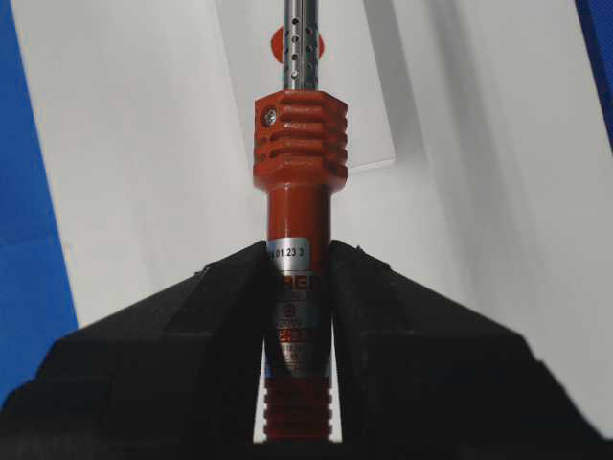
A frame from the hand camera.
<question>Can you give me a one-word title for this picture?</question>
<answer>Soldering</answer>
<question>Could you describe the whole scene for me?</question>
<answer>A red-handled soldering iron with a perforated metal barrel is held between two black gripper fingers. Behind it is a pale surface with a white rectangular piece bearing a red circle. Bits of blue show along the left side and in the upper right corner.</answer>
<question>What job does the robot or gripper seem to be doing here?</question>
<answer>It seems to be gripping and holding a soldering iron by its handle.</answer>
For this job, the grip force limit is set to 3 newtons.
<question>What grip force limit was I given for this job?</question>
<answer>3 newtons</answer>
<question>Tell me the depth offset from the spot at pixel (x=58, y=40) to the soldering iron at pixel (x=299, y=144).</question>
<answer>Close to -12.0cm.</answer>
